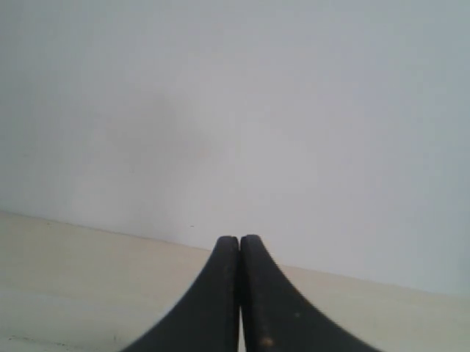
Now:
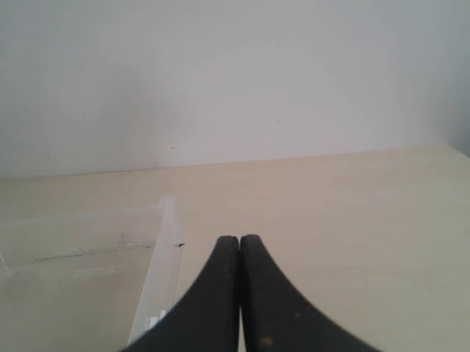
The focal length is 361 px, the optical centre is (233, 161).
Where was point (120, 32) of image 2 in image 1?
[174, 107]
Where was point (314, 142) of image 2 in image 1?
[344, 262]
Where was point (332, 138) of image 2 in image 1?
[364, 264]
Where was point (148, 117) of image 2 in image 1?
[177, 192]
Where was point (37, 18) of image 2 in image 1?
[98, 75]
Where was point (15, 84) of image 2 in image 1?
[56, 129]
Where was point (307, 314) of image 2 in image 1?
on the gripper
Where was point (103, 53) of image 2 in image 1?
[152, 122]
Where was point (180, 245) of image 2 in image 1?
out of view
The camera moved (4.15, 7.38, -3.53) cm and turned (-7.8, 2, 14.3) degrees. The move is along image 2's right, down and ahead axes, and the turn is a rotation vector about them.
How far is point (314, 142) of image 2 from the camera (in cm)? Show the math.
Match in image 1: (344, 262)
Lens distortion: small
Corrected for the turn = (344, 262) rotated by (7.8, -2, -14.3) degrees = (343, 183)
Disparity in y = 183 - 142 = 41 px
Pixels from centre = 183 - 161 = 22 px
Depth = (focal length * move down - pixels from centre * move ahead) / disparity = (361 * 7.38 - 22 * (-3.53)) / 41 = (2664.18 - (-77.66)) / 41 = 2741.84 / 41 = 66.9 cm
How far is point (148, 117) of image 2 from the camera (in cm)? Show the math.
Match in image 1: (177, 192)
Lens distortion: small
Corrected for the turn = (177, 192) rotated by (7.8, -2, -14.3) degrees = (168, 158)
Disparity in y = 158 - 117 = 41 px
Pixels from centre = 158 - 161 = -3 px
Depth = (focal length * move down - pixels from centre * move ahead) / disparity = (361 * 7.38 - (-3) * (-3.53)) / 41 = (2664.18 - 10.59) / 41 = 2653.59 / 41 = 64.7 cm
